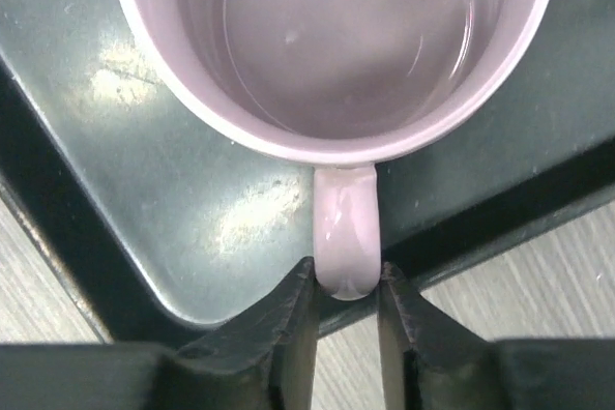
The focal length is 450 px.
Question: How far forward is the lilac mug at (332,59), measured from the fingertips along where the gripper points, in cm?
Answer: Approx. 7.6 cm

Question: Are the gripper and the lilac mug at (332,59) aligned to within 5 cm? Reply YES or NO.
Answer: YES

